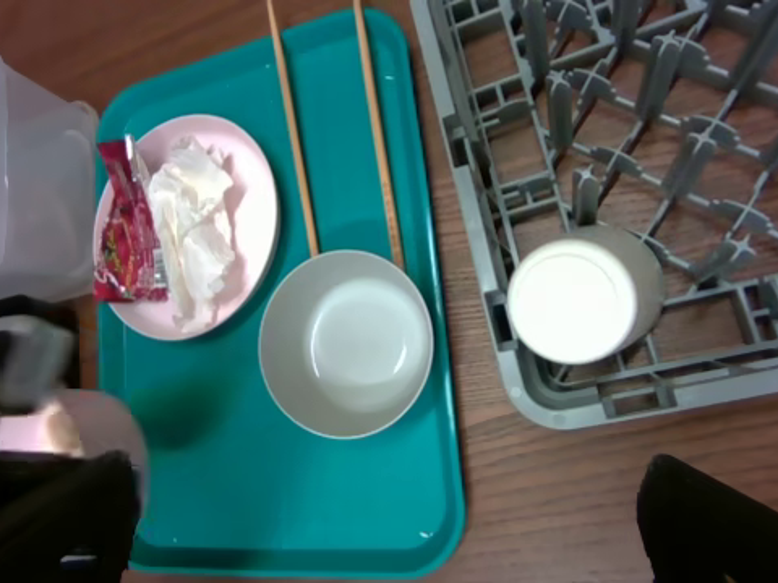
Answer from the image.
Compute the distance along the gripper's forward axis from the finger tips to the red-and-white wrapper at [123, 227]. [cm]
34.8 centimeters
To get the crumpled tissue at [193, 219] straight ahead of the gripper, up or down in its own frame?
down
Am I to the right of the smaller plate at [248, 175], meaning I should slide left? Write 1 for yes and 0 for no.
1
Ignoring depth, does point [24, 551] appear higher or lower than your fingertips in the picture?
lower
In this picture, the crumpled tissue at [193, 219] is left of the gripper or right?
left
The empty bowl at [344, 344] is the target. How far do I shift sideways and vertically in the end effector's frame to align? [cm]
left 3.2 centimeters, then down 12.2 centimeters
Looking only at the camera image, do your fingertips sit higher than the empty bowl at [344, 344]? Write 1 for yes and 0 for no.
0
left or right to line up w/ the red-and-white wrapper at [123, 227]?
left
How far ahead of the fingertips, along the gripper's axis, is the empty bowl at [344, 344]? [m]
0.257 meters
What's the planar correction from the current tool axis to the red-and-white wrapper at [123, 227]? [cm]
left 22.2 centimeters, then down 6.4 centimeters
